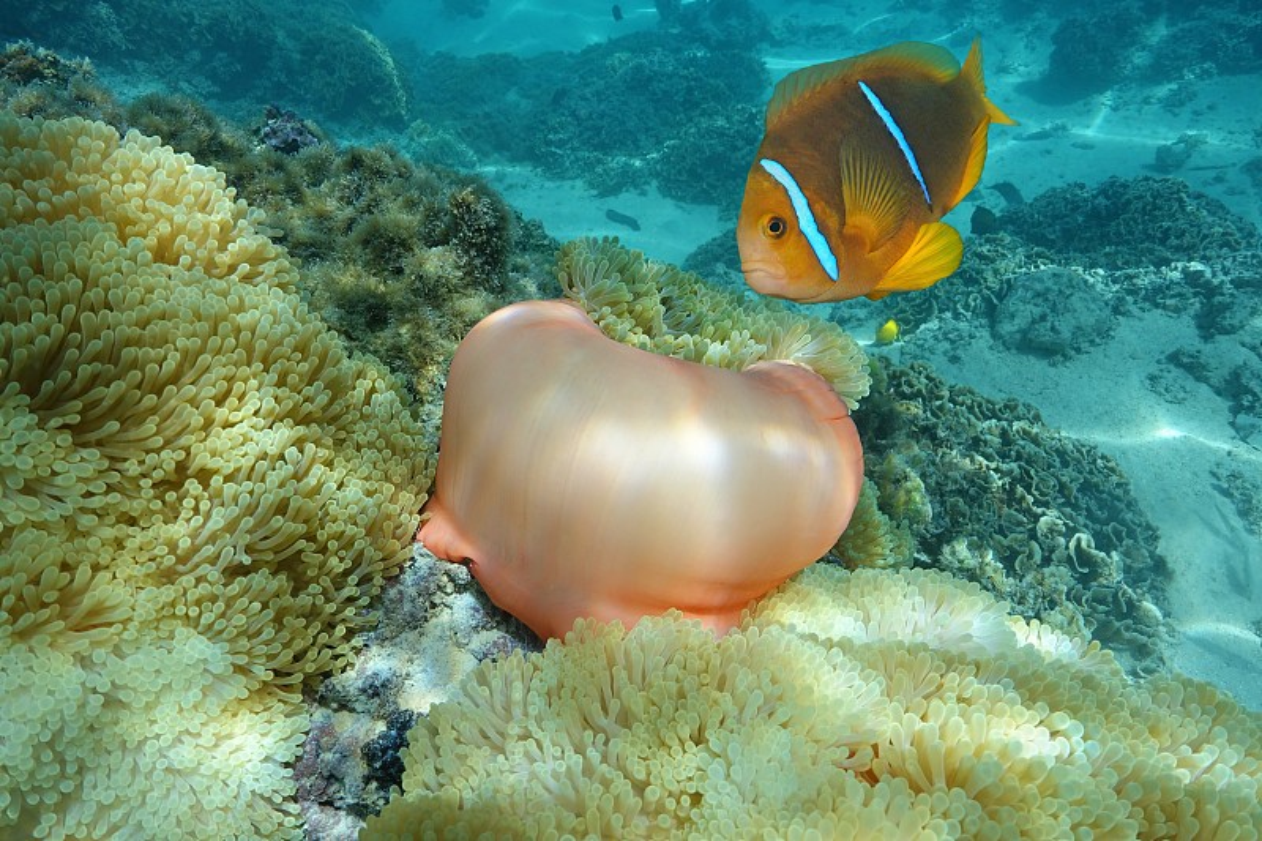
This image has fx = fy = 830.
the orange anemonefish real width:
4.3 in
estimated depth of the orange anemonefish:
10.7 in
